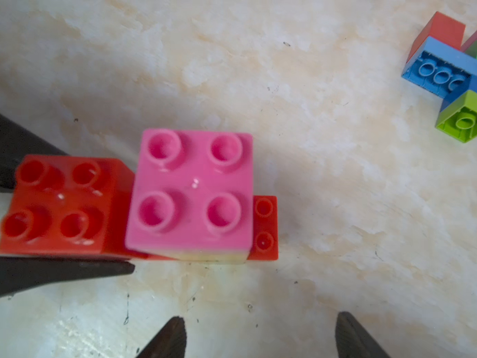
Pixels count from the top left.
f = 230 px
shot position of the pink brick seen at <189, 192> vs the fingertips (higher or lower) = higher
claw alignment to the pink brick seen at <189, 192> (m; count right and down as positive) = [-0.020, -0.060]
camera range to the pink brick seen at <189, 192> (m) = 0.064
